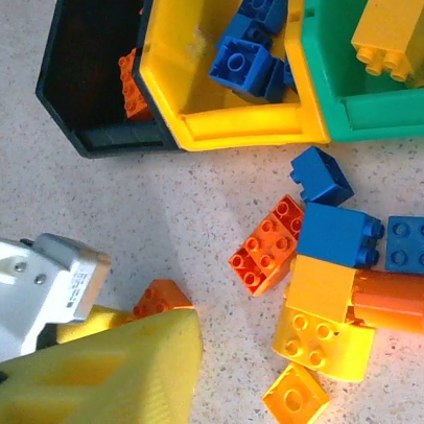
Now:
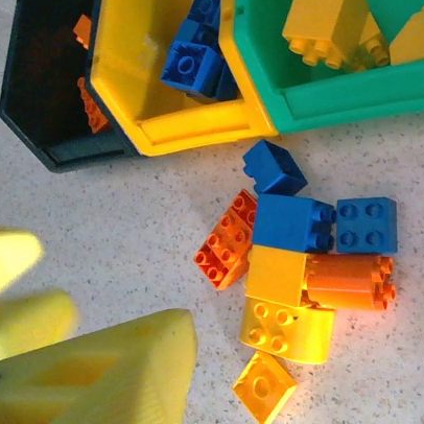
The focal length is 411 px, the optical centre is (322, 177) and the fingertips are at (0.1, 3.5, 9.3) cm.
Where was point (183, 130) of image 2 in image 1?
[229, 128]
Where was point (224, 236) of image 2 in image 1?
[264, 241]
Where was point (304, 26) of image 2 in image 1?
[376, 35]
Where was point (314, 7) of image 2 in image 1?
[388, 17]
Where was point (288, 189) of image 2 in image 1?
[333, 199]
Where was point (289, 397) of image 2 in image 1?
[320, 413]
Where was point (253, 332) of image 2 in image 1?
[290, 344]
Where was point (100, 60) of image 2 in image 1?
[151, 48]
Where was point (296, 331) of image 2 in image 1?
[335, 347]
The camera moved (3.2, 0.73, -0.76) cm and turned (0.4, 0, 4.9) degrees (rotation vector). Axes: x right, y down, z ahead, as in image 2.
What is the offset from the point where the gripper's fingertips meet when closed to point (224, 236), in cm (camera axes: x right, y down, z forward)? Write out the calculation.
Match in image 1: (264, 241)
Lens distortion: small
With the camera's turn undone = (264, 241) rotated by (-0.4, 0, -4.9) degrees = (270, 249)
Parallax in x = 270 - 224 = 46 px
Pixels from centre = 270 - 322 = -52 px
Depth = (focal length * move right - pixels from centre * move ahead) / parallax = (411 * 3.2 - (-52) * (-0.76)) / 46 = (1315.2 - 39.52) / 46 = 1275.68 / 46 = 27.7 cm
Right of the camera = (x - centre x) * depth / focal length = (224 - 322) * 27.7 / 411 = -6.6 cm
Down from the camera = (y - centre y) * depth / focal length = (236 - 177) * 27.7 / 411 = 4.0 cm
Offset = (right, down, depth) - fingertips = (-6.6, 4.0, 27.7) - (0.1, 3.5, 9.3) = (-6.7, 0.5, 18.4) cm
Between the fingers? no
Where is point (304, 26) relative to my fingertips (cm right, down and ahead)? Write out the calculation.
Match in image 1: (376, 35)
Lens distortion: small
With the camera's turn undone = (376, 35) rotated by (-0.4, 0, -4.9) degrees = (364, 34)
Parallax in x = 364 - 304 = 60 px
Pixels from centre = 364 - 322 = 42 px
Depth = (focal length * move right - pixels from centre * move ahead) / parallax = (411 * 3.2 - 42 * (-0.76)) / 60 = (1315.2 - (-31.92)) / 60 = 1347.12 / 60 = 22.5 cm
Right of the camera = (x - centre x) * depth / focal length = (304 - 322) * 22.5 / 411 = -1.0 cm
Down from the camera = (y - centre y) * depth / focal length = (26 - 177) * 22.5 / 411 = -8.3 cm
Offset = (right, down, depth) - fingertips = (-1.0, -8.3, 22.5) - (0.1, 3.5, 9.3) = (-1.1, -11.8, 13.2) cm
Between the fingers? no
